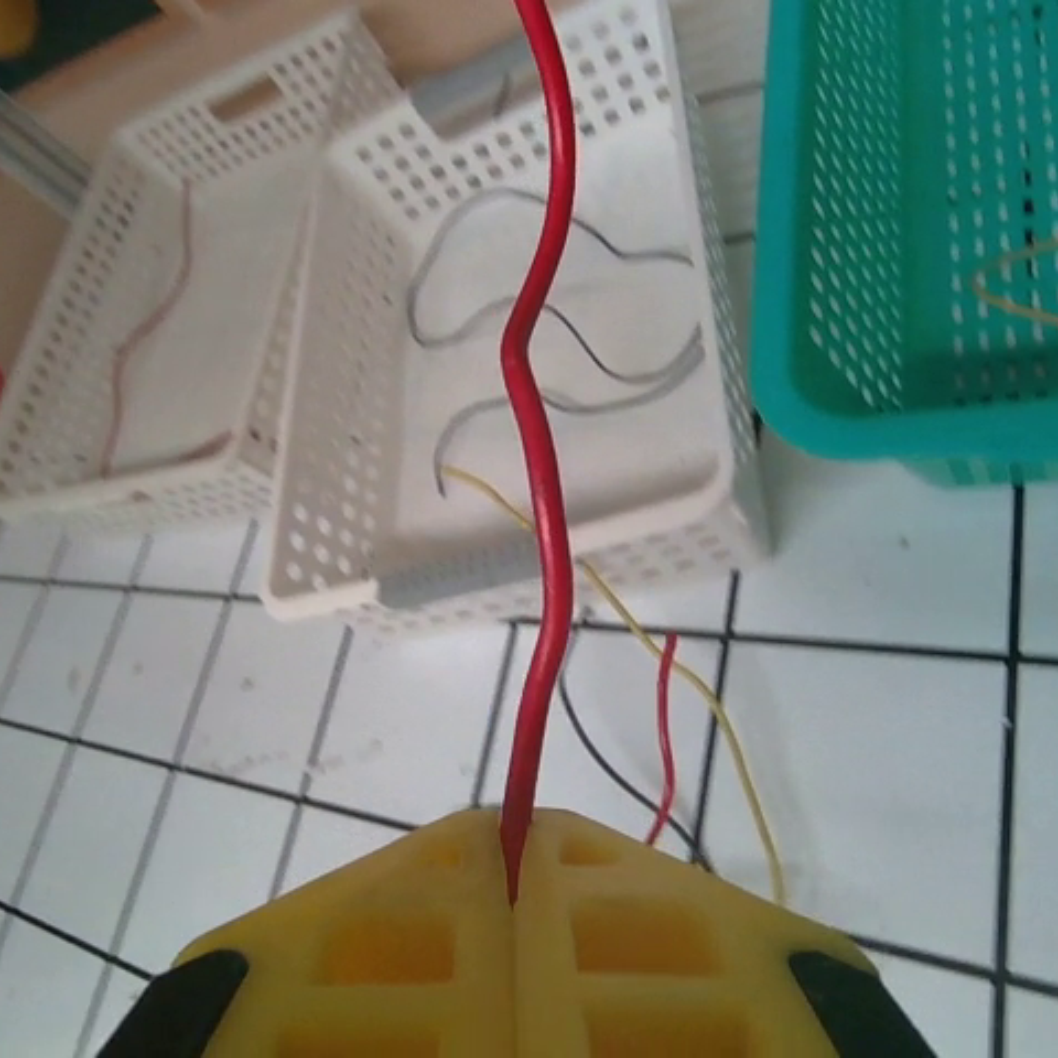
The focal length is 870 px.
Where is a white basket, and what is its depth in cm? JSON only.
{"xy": [243, 137], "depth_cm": 65.3}
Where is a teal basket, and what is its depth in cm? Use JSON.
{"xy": [948, 133], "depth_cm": 38.2}
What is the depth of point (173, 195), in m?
0.708
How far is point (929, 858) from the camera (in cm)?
28.4
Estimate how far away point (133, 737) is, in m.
0.510
